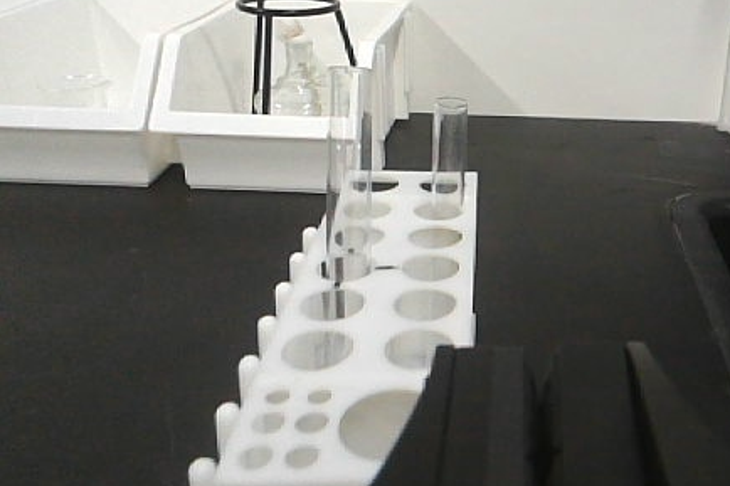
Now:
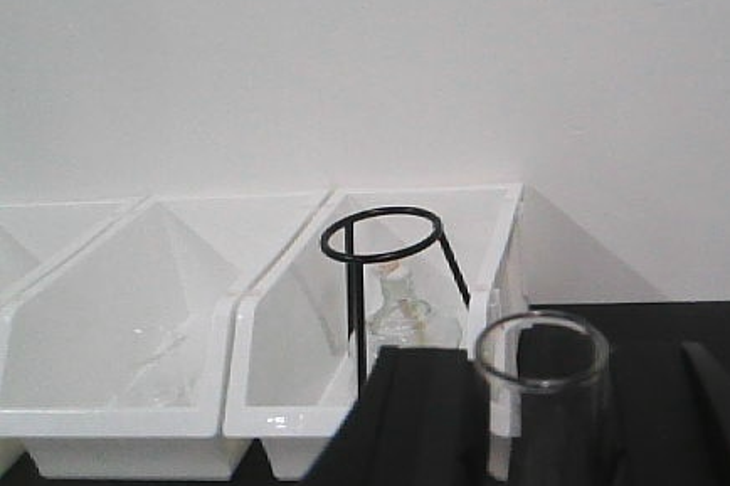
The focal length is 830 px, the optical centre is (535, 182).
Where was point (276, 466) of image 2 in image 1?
[188, 173]
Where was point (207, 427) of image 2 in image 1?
[134, 124]
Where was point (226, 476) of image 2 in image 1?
[144, 183]
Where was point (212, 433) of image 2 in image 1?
[139, 128]
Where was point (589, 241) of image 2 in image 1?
[463, 58]
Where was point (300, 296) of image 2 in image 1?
[214, 55]
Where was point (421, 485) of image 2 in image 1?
on the gripper
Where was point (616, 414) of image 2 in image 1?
on the gripper
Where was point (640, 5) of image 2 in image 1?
out of view
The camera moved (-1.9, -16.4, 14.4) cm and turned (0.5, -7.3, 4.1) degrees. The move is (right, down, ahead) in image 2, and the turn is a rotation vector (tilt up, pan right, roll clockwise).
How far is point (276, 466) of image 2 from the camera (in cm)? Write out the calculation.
Same point in image 1: (188, 173)
Lens distortion: small
With the camera's turn undone = (188, 173) rotated by (-0.5, 7.3, -4.1) degrees = (307, 201)
Shift in y = 201 − 466 = -265 px
Pixels from centre = 201 − 182 = 19 px
Depth = (focal length × move down − pixels from centre × move ahead) / shift = (830 × (-16.4) − 19 × 14.4) / (-265) = (-13612 − 273.6) / (-265) = -13885.6 / (-265) = 52.4 cm
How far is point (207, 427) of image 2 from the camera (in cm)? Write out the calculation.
Same point in image 1: (134, 124)
Lens distortion: small
With the camera's turn undone = (134, 124) rotated by (-0.5, 7.3, -4.1) degrees = (255, 158)
Shift in y = 158 − 427 = -269 px
Pixels from centre = 158 − 182 = -24 px
Depth = (focal length × move down − pixels from centre × move ahead) / shift = (830 × (-16.4) − (-24) × 14.4) / (-269) = (-13612 − (-345.6)) / (-269) = -13266.4 / (-269) = 49.3 cm
